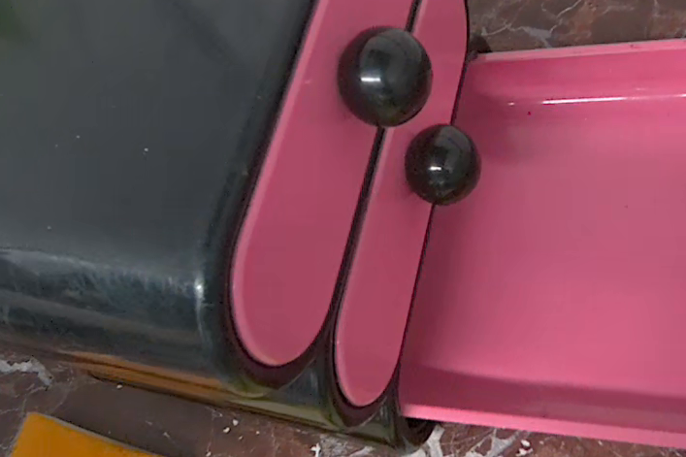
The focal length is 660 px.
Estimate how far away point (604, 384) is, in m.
0.286
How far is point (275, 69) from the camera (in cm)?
18.8
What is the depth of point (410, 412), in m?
0.273
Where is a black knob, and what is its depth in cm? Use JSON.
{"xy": [386, 74], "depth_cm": 20.4}
